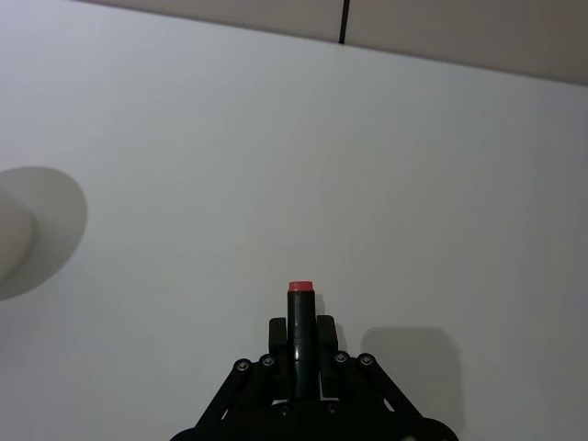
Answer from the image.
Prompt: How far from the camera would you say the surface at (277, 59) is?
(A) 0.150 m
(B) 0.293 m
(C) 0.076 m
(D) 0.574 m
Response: B

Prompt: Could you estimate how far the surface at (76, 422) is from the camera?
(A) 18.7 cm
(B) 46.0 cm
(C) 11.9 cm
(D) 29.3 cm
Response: A

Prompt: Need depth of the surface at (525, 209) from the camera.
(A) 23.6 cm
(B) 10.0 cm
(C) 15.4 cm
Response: A

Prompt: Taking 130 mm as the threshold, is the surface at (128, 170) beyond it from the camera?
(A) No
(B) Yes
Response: B

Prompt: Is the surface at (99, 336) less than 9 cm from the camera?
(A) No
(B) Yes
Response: A

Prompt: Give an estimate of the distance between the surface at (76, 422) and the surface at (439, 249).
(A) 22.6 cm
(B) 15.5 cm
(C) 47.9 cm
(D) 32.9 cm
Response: A

